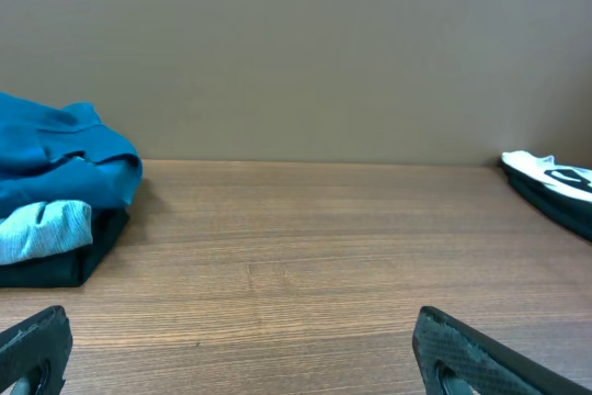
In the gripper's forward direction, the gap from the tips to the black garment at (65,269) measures 0.19 meters.
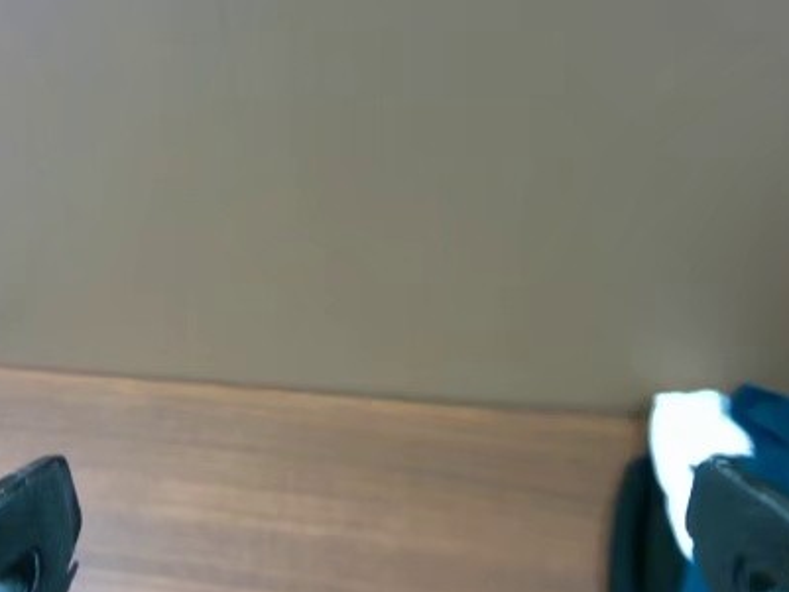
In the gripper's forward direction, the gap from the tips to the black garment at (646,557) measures 0.25 meters.
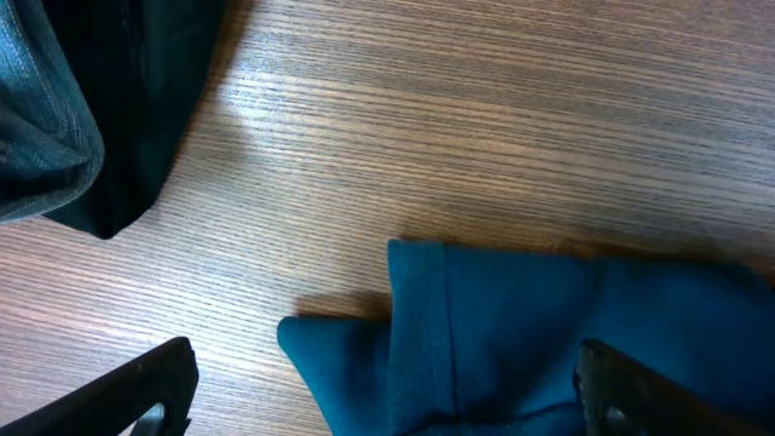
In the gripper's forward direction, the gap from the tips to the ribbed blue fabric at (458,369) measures 0.03 meters.
